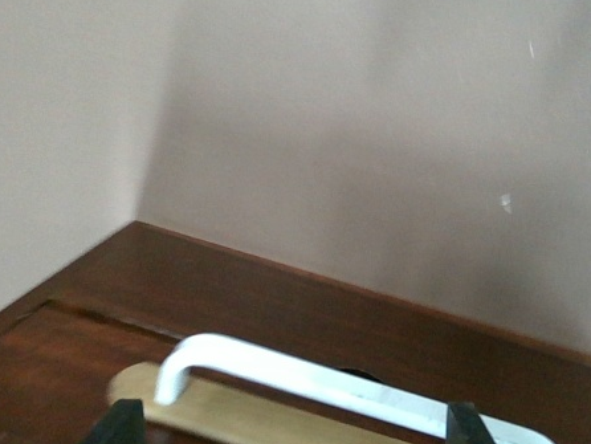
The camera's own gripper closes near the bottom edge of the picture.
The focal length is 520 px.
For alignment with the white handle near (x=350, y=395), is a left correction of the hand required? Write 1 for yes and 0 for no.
0
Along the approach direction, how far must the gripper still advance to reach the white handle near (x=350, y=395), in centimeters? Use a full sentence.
In the gripper's forward direction, the gap from the tips to the white handle near (x=350, y=395) measures 3.4 cm.
